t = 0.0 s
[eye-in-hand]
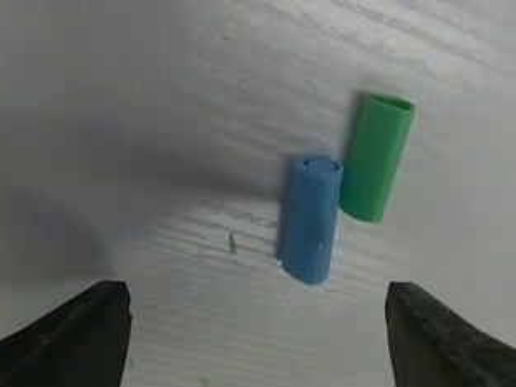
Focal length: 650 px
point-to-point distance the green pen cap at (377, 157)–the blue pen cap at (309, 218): 0.9 in
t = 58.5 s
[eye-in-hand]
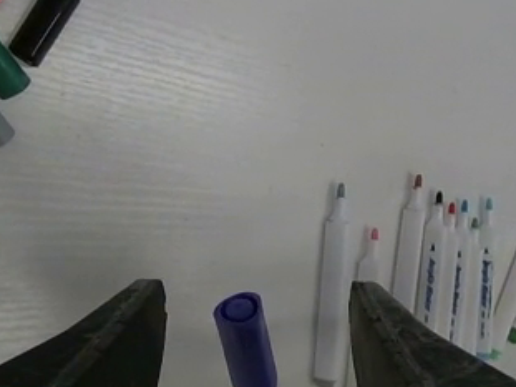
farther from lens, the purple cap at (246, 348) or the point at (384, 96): the point at (384, 96)
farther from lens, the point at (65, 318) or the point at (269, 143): the point at (269, 143)
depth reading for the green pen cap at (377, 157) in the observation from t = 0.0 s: 6.2 in
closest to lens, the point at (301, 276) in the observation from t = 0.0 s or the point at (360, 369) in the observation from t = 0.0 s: the point at (301, 276) in the observation from t = 0.0 s
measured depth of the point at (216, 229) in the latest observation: 11.7 in
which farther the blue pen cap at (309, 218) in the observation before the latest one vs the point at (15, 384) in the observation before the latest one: the blue pen cap at (309, 218) in the observation before the latest one
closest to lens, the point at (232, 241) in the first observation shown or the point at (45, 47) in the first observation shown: the point at (45, 47) in the first observation shown
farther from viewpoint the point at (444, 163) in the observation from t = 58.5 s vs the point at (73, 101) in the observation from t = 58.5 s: the point at (444, 163) in the observation from t = 58.5 s
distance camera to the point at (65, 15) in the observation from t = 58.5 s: 9.4 in
